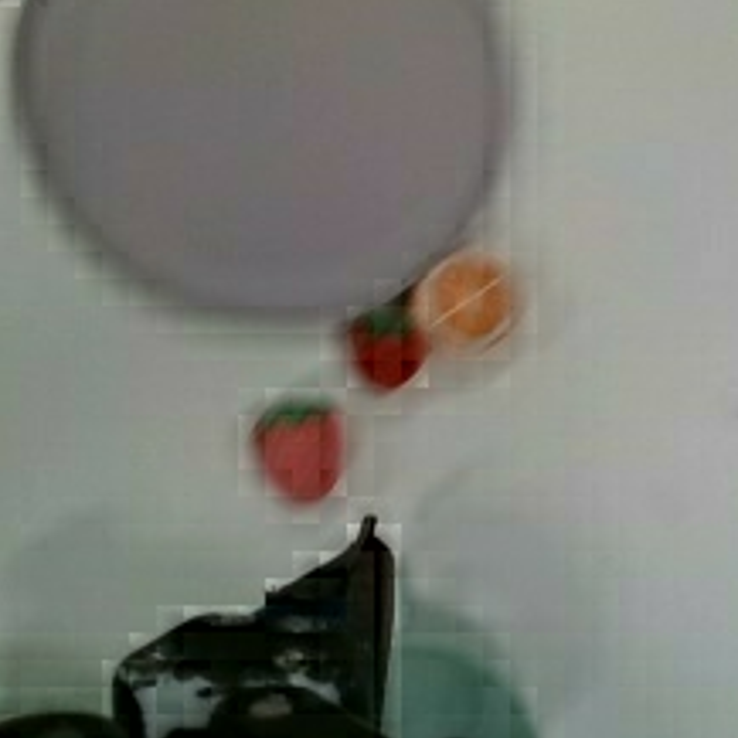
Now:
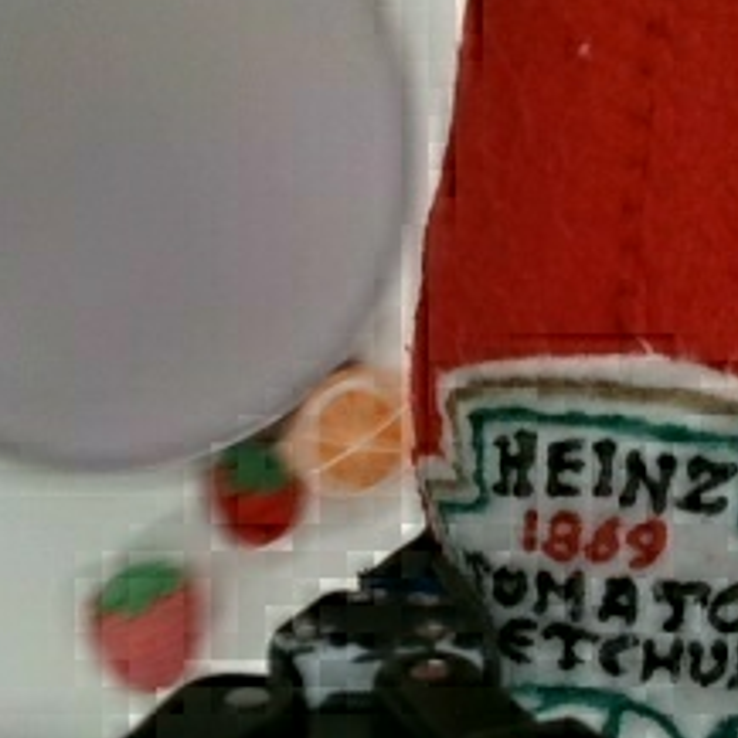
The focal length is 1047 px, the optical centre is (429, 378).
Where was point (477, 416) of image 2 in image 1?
moved
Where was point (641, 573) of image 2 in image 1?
out of view
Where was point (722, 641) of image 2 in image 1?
out of view
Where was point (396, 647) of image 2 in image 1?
on the gripper
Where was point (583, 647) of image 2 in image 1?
out of view
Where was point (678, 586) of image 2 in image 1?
out of view
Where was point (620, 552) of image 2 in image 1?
out of view
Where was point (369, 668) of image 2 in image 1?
on the gripper
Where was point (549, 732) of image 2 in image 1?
on the gripper
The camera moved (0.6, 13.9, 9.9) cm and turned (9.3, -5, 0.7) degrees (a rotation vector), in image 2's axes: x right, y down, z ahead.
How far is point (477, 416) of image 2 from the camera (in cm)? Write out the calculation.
Match in image 1: it moved, so can't triangulate
Depth: about 13.3 cm
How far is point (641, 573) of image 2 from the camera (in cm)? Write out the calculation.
Match in image 1: out of view, so can't triangulate
Depth: about 13.1 cm
